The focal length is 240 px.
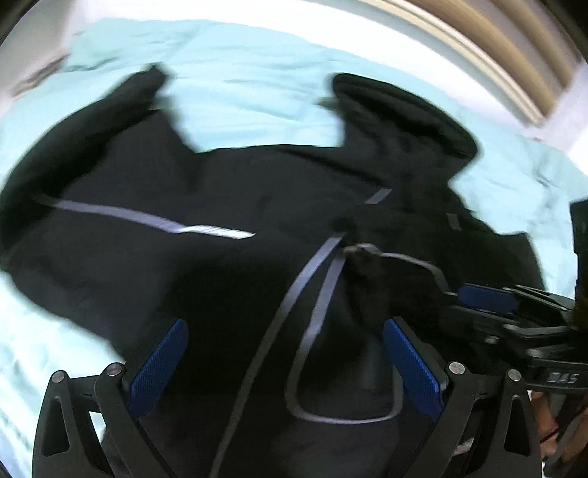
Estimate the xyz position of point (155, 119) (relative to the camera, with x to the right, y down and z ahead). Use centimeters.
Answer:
(-14.3, -12.7, 19.3)

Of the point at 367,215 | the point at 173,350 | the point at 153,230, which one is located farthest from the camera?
the point at 367,215

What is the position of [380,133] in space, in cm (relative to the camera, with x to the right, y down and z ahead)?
(13.6, -16.7, 32.9)

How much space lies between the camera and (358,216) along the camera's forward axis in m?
0.24

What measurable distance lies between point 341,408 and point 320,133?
346 mm

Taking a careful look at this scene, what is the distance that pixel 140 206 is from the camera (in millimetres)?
170

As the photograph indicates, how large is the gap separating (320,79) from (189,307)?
1.598 feet

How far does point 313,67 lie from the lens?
0.43 metres

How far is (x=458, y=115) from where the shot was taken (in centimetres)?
46.0

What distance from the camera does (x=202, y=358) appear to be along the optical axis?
14.9 cm

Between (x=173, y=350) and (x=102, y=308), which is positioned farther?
(x=102, y=308)

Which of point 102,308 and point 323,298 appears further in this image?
point 323,298

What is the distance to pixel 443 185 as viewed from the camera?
12.25 inches

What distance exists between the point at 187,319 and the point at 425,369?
155 mm

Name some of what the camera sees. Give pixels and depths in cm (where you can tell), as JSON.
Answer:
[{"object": "black hooded jacket", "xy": [216, 264], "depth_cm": 17.9}, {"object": "mint-green bed sheet", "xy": [254, 88], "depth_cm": 35.9}, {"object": "wooden headboard", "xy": [484, 38]}]

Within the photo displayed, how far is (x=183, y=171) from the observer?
202 mm

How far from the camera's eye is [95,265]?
139 mm

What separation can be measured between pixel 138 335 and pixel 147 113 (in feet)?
0.70
